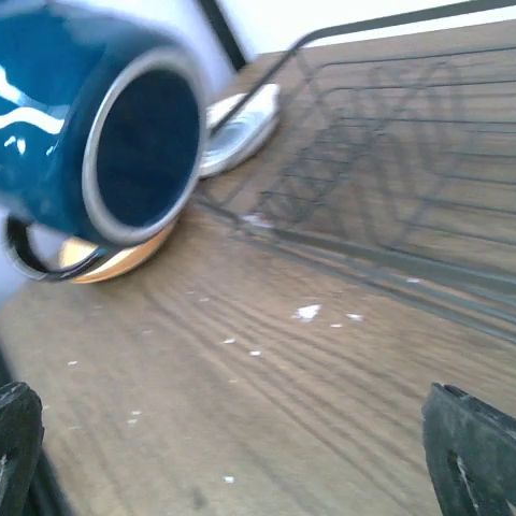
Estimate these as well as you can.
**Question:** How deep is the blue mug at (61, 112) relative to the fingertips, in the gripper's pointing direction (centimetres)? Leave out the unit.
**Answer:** 5.2

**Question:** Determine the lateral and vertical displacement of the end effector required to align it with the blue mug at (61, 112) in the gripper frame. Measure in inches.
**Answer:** 1.9 left / 2.3 up

